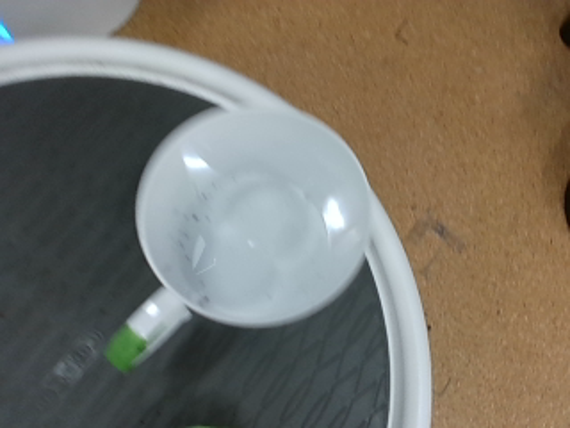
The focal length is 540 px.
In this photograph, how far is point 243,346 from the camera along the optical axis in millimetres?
238

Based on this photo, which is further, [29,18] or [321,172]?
[29,18]

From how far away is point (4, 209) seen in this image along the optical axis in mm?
241

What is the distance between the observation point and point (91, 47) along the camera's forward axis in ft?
0.827

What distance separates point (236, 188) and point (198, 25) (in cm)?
28.1

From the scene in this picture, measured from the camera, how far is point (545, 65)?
1.670 feet

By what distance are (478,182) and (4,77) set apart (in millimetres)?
363

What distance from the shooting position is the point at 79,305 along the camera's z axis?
233 mm

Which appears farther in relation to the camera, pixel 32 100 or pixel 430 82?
pixel 430 82

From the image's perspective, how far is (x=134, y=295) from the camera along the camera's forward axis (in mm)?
238

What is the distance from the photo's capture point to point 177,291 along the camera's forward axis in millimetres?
163

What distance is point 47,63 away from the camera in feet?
0.826

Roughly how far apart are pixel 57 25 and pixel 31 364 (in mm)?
296

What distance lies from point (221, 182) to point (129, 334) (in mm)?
90

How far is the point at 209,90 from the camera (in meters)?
0.259

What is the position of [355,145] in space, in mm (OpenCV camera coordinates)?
(52, -58, 461)

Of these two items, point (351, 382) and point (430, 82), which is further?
point (430, 82)

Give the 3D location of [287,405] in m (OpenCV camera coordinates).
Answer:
(-0.003, 0.082, 0.233)

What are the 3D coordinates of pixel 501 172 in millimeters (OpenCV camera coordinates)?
(179, -36, 473)

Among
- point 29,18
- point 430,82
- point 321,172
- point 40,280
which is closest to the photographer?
point 321,172

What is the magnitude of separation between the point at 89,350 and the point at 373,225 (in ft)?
0.435

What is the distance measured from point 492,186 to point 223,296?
0.317 metres

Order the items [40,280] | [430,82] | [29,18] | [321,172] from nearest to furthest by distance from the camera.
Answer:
1. [321,172]
2. [40,280]
3. [29,18]
4. [430,82]
